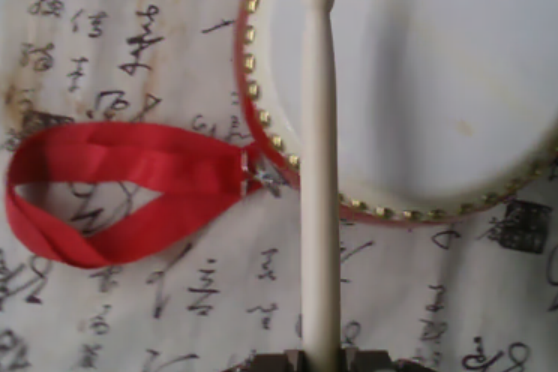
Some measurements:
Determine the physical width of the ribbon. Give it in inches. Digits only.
3.2
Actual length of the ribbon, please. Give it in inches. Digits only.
5.4
